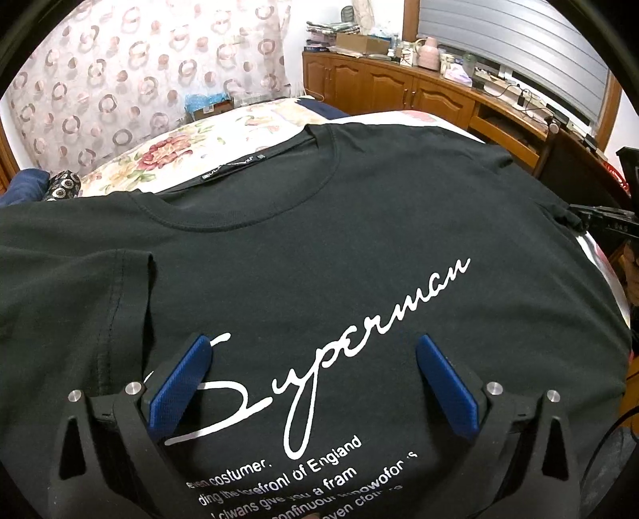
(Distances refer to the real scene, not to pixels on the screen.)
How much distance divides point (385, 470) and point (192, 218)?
18.1cm

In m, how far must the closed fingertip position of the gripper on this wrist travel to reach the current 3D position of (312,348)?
0.021

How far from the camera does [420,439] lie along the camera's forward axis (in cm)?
8.0

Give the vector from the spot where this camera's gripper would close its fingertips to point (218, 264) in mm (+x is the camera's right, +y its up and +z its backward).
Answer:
(-54, 38, -4)

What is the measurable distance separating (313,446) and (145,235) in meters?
0.151

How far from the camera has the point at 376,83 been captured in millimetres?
1142

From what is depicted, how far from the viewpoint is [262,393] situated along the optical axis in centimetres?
9.5

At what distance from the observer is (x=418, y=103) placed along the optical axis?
39.79 inches

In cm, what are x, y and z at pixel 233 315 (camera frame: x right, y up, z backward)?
(-3.9, -2.3, -11.7)

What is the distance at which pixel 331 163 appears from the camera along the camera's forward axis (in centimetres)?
20.0

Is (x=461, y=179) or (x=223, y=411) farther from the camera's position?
(x=461, y=179)

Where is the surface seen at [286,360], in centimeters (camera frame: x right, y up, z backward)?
(-1.2, -4.1, -10.5)

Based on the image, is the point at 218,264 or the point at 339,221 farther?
the point at 339,221

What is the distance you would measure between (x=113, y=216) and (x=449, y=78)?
1.468 metres

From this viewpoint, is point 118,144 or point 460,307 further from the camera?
point 118,144

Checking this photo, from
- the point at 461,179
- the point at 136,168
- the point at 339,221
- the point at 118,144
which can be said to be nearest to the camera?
the point at 339,221

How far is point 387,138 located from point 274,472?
28.6 centimetres

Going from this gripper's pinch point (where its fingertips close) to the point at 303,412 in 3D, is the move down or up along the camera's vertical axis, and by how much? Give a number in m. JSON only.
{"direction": "down", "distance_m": 0.025}

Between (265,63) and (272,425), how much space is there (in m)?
2.070

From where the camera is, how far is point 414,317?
0.119m

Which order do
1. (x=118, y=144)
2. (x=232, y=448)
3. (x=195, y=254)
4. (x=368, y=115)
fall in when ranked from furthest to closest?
(x=118, y=144), (x=368, y=115), (x=195, y=254), (x=232, y=448)

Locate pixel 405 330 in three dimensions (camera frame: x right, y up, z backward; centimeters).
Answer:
(4.6, -3.0, -11.4)

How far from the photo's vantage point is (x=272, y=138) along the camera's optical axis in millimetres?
613

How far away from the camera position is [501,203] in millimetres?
177

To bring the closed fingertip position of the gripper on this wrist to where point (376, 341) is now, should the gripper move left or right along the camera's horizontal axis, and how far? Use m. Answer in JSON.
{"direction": "right", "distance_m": 0.030}

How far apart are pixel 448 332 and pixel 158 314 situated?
15.2cm

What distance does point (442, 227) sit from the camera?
6.19 inches
